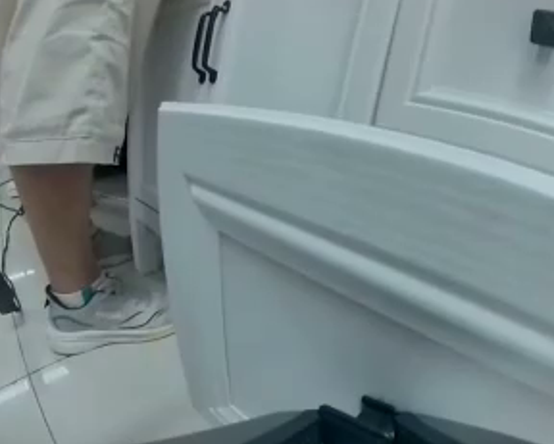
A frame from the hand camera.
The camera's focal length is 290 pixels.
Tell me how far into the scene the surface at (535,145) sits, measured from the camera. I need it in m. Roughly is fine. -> 0.16 meters.
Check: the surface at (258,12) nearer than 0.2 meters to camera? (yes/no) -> No.
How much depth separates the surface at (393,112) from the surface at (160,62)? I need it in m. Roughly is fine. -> 0.33 meters.
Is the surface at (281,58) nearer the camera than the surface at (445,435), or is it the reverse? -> The surface at (445,435).
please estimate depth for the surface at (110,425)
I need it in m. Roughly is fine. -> 0.39 meters.
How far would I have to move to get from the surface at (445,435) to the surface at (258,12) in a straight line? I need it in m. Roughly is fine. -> 0.48 meters.
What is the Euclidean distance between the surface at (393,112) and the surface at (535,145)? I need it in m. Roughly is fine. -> 0.13 meters.
